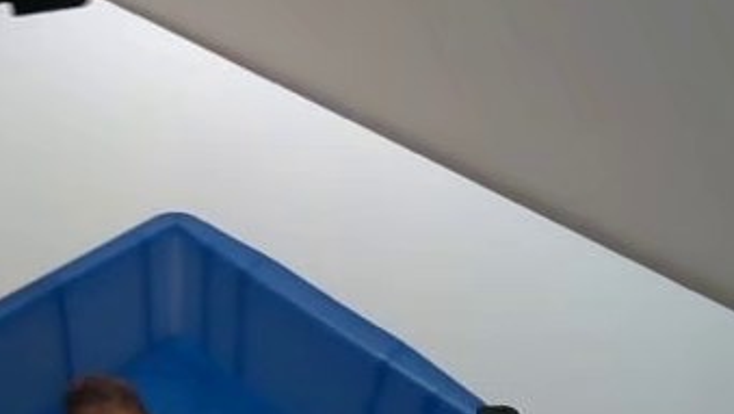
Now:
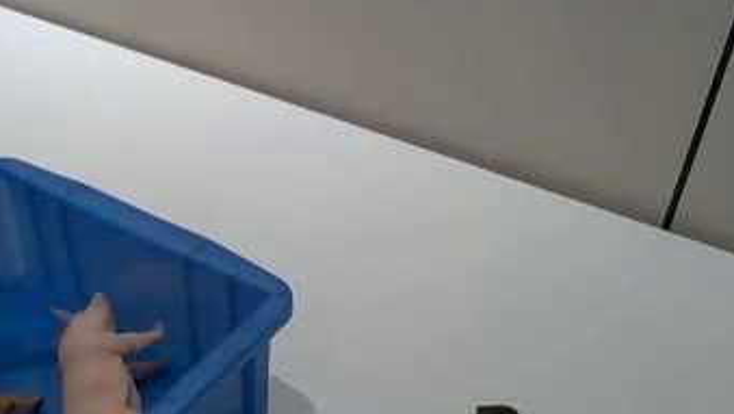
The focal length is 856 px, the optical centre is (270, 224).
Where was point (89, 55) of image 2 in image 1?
[244, 89]
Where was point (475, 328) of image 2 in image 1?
out of view
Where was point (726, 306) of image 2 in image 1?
out of view
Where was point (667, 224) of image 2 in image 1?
out of view
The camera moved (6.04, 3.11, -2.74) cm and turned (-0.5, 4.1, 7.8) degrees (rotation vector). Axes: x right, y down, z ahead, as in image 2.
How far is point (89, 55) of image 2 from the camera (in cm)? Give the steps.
Match in image 1: (244, 89)
Lens distortion: small
Corrected for the turn = (244, 89) rotated by (0.5, -4.1, -7.8) degrees = (164, 90)
Disparity in x = 164 - 89 = 75 px
Pixels from centre = 164 - 270 = -106 px
Depth = (focal length * move right - pixels from centre * move ahead) / disparity = (856 * 6.04 - (-106) * (-2.74)) / 75 = (5170.24 - 290.44) / 75 = 4879.8 / 75 = 65.1 cm
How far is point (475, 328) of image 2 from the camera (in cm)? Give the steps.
Match in image 1: out of view, so can't triangulate
Depth by eye ≈ 42.3 cm
